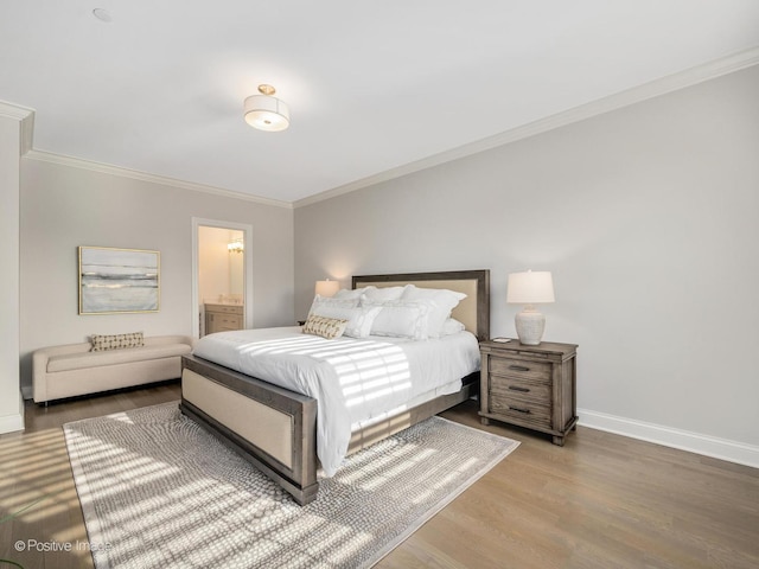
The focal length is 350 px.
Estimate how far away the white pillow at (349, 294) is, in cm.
408.6
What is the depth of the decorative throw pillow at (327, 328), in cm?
319.9
